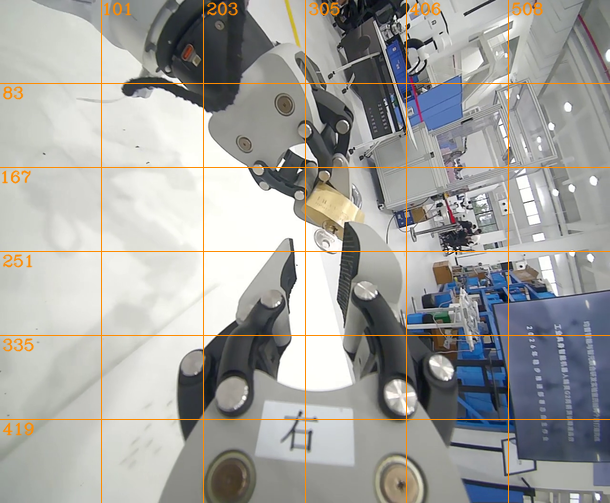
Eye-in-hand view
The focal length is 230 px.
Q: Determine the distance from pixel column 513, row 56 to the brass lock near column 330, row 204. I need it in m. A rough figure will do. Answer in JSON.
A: {"answer_m": 8.1}
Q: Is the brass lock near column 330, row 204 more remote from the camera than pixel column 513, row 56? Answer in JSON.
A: {"answer": false}
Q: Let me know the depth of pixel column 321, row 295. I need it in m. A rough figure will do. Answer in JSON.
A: {"answer_m": 0.5}
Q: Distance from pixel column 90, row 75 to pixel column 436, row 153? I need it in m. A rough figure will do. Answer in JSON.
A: {"answer_m": 3.4}
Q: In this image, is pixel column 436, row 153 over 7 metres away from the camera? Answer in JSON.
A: {"answer": false}
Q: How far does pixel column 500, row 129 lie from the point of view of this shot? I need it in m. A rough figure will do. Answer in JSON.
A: {"answer_m": 2.7}
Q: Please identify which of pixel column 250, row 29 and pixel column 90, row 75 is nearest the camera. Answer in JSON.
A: {"answer": "pixel column 250, row 29"}
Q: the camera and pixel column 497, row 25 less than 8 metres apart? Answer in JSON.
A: {"answer": true}
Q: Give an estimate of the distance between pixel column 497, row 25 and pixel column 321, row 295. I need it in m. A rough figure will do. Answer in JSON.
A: {"answer_m": 7.4}
